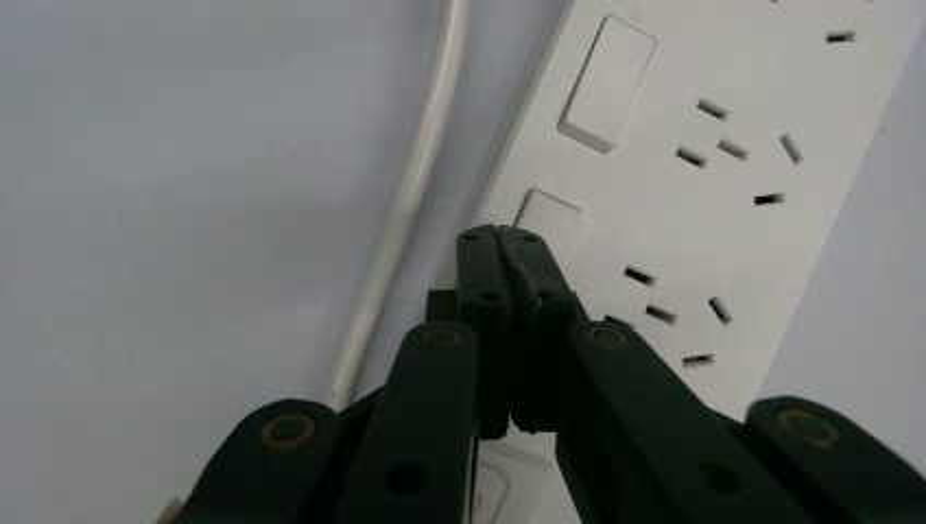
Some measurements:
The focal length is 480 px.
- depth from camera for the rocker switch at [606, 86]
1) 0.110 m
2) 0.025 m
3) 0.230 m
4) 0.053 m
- 1
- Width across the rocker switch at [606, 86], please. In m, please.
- 0.013 m.
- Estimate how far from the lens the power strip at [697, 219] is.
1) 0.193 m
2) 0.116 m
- 2
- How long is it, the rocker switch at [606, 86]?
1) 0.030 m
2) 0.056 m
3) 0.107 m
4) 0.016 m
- 1
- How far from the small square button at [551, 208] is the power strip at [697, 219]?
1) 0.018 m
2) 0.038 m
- 2
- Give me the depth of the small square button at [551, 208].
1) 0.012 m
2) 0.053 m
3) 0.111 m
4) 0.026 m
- 3
